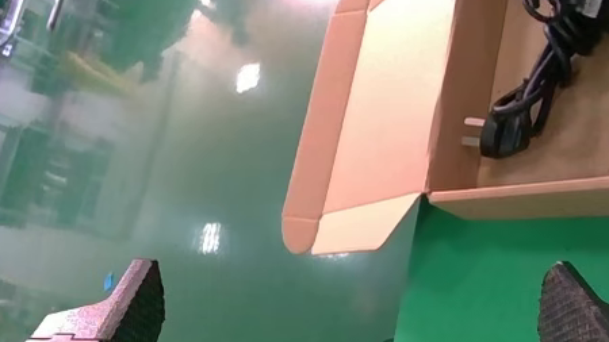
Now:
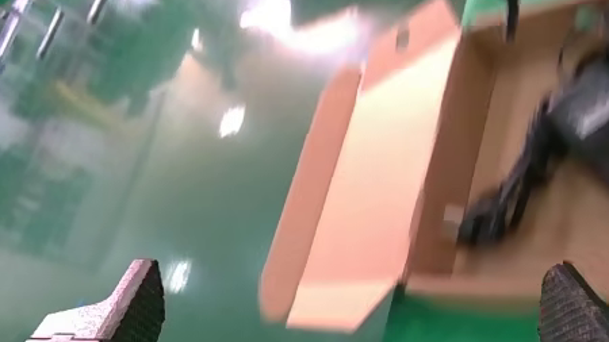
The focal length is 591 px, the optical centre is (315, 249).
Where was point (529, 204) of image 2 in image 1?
[555, 105]
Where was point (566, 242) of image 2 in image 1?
[598, 135]
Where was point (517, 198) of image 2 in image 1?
[541, 100]
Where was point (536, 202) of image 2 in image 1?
[562, 101]
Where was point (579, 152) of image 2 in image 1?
[608, 38]
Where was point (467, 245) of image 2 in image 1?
[490, 156]
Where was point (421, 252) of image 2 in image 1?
[443, 164]
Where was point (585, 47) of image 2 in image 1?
out of view
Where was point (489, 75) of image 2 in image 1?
out of view
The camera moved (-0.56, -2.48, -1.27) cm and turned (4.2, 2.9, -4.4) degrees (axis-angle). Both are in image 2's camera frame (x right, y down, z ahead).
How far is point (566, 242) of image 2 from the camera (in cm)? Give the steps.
Match in image 1: (598, 135)
Lens distortion: small
Corrected for the turn = (598, 135) rotated by (-4.2, -2.9, 4.4) degrees = (565, 202)
Parallax in y = 202 − 242 = -40 px
Pixels from centre = 202 − 249 = -47 px
Depth = (focal length × move down − pixels from centre × move ahead) / parallax = (591 × (-2.48) − (-47) × (-1.27)) / (-40) = (-1465.68 − 59.69) / (-40) = -1525.37 / (-40) = 38.1 cm
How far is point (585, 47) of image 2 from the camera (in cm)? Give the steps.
Match in image 1: out of view, so can't triangulate
Depth ≈ 42.0 cm
